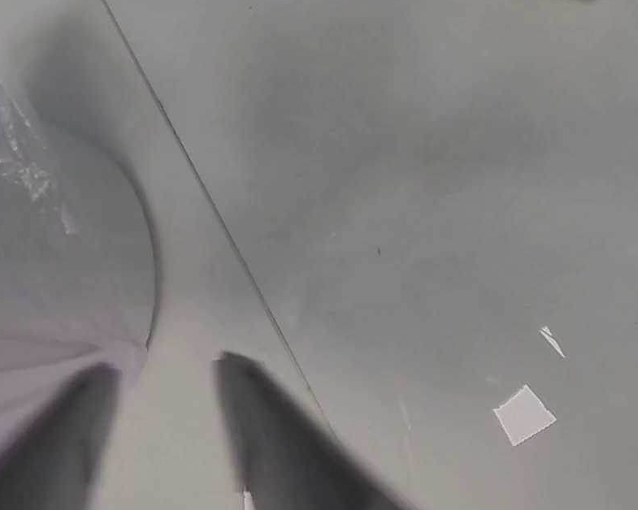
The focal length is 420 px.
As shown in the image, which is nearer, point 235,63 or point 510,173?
point 510,173

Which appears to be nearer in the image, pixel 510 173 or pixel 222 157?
pixel 510 173

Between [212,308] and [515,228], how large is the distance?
0.419 ft

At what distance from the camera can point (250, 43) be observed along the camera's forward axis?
188 mm

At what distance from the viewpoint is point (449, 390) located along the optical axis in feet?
0.539

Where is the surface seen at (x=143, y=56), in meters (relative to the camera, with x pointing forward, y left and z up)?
(0.205, 0.096, 0.112)

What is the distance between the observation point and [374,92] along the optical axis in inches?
6.80

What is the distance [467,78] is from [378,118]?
0.130ft

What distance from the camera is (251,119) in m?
0.187

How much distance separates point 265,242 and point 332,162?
0.044 m

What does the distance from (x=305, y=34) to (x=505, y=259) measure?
12.7cm

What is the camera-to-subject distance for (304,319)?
0.179 metres

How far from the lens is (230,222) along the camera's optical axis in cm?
18.9

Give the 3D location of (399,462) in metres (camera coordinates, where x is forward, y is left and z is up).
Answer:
(0.168, -0.034, -0.080)

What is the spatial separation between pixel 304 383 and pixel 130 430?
9.7 centimetres

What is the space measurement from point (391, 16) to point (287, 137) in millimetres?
71

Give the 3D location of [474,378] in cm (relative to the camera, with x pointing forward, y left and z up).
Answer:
(16.2, -5.8, -4.6)

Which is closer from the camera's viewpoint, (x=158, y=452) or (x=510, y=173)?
(x=510, y=173)

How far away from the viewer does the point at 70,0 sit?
22.4cm

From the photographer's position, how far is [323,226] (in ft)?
0.584

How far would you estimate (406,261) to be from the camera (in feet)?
0.556
